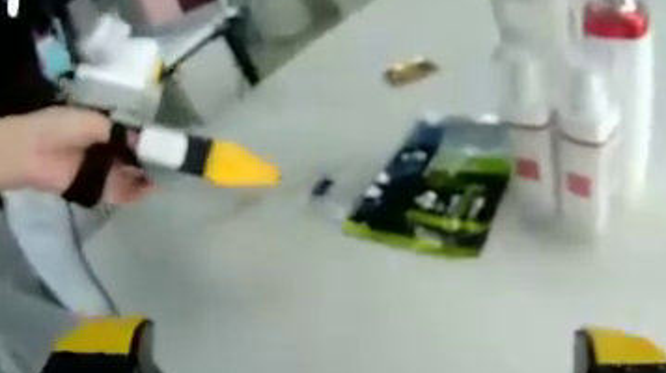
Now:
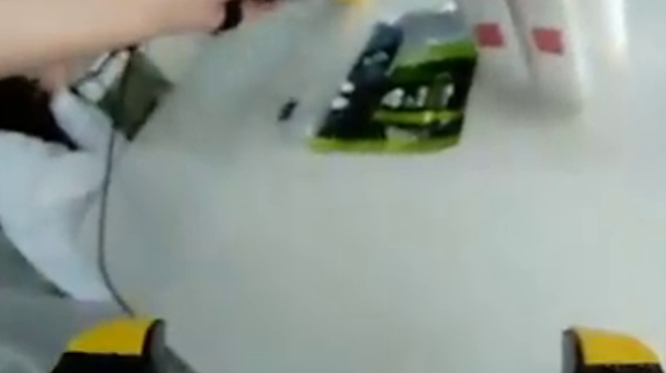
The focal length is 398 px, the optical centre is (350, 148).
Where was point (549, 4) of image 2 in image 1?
[587, 156]
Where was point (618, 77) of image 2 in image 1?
[631, 215]
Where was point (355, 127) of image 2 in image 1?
[386, 220]
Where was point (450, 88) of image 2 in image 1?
[481, 201]
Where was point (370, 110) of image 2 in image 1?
[402, 207]
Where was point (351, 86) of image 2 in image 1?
[387, 178]
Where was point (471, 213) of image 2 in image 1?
[482, 321]
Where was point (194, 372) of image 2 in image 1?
out of view
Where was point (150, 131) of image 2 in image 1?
hidden
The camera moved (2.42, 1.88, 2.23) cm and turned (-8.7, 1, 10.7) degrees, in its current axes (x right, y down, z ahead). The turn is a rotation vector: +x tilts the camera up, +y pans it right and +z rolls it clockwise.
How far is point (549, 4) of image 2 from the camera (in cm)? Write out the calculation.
In image 1: (587, 156)
Lens distortion: too large to triangulate
Depth ≈ 14.7 cm
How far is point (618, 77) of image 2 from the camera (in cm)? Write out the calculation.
In image 1: (631, 215)
Lens distortion: too large to triangulate
Depth ≈ 18.9 cm
